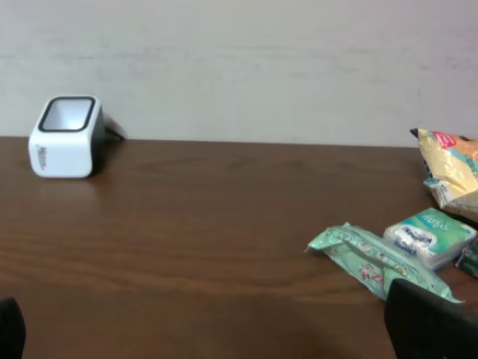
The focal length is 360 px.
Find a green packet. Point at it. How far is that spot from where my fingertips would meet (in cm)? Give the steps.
Where the fingertips would meet: at (194, 321), depth ≈ 9.5 cm
Green packet: at (371, 259), depth ≈ 30.1 cm
Forward = object depth - fingertip depth = 30.1 - 9.5 = 20.6 cm
Right of the fingertips ≈ 15.1 cm
Down from the fingertips ≈ 2.4 cm
Distance = sqrt(forward^2 + right^2 + down^2) = sqrt(20.6^2 + 15.1^2 + 2.4^2) = 25.7 cm
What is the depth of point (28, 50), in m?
0.57
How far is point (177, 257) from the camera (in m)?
0.36
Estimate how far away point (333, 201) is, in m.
0.44
